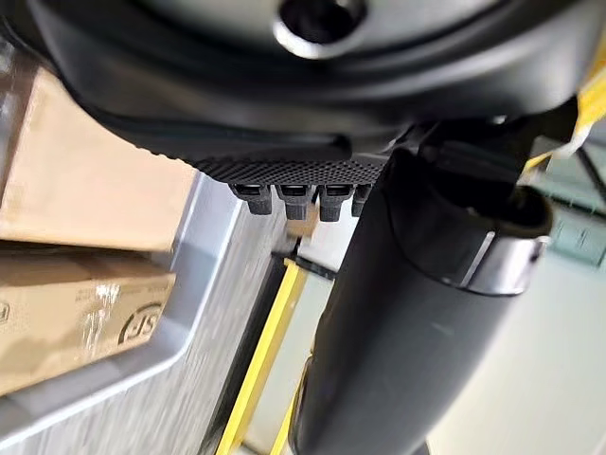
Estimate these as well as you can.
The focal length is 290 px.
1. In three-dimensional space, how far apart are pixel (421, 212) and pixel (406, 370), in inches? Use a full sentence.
Pixel (421, 212) and pixel (406, 370) sit about 1.3 inches from each other.
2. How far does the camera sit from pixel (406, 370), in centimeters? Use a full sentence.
Pixel (406, 370) lies at roughly 6.0 centimeters from the camera.
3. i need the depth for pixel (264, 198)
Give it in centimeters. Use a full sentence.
The estimated depth of pixel (264, 198) from the camera is 14.2 centimeters.
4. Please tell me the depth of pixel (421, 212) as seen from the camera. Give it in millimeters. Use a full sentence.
The camera is separated from pixel (421, 212) by 49 millimeters.
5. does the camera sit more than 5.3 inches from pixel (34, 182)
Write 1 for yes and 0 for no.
1
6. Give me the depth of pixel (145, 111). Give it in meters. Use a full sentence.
The depth of pixel (145, 111) is 0.051 meters.
